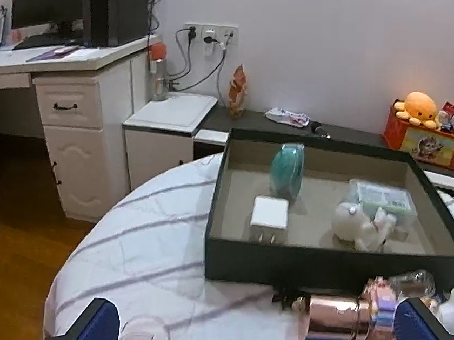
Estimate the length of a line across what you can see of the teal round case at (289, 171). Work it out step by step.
Actual span ≈ 4.0 cm
Endpoints: (270, 169), (302, 173)
Apparent span = sqrt((302 - 270)^2 + (173 - 169)^2) = 32 px
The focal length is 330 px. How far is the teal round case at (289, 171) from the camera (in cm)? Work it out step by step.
Depth = focal length * actual span / apparent span = 330 * 4.0 / 32 = 41.2 cm
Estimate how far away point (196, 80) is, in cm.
147.2
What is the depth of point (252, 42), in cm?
134.9
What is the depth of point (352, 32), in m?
1.258
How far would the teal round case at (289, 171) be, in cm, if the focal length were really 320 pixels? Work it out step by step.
Depth = focal length * actual span / apparent span = 320 * 4.0 / 32 = 40.0 cm
